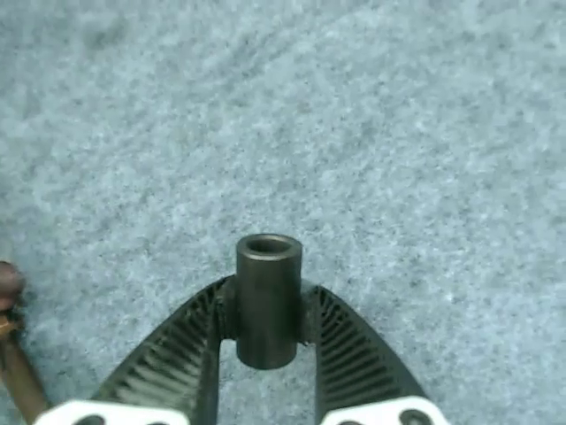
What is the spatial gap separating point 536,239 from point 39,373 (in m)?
0.19

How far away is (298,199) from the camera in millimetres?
143

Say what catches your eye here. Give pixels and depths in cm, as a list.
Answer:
- black sleeve [267, 283]: 10.4 cm

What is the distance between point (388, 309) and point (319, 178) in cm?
5.2

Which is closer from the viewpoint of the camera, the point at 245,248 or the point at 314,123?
the point at 245,248

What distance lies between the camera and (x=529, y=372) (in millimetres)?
137

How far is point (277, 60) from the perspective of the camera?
141 millimetres

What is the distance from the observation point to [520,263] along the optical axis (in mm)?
135

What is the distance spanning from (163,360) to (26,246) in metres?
0.10

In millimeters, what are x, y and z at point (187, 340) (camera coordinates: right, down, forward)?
(-25, 30, 95)

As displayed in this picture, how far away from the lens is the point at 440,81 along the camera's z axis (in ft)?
0.44

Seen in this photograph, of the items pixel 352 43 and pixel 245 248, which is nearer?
pixel 245 248

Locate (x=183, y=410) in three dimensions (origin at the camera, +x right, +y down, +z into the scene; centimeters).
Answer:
(-2.1, 3.7, 7.5)

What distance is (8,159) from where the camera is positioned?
0.15 m

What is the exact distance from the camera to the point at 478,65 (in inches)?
5.24

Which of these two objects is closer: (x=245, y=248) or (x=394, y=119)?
(x=245, y=248)

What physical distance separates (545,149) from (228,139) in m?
0.11

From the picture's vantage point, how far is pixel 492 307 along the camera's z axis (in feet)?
0.45
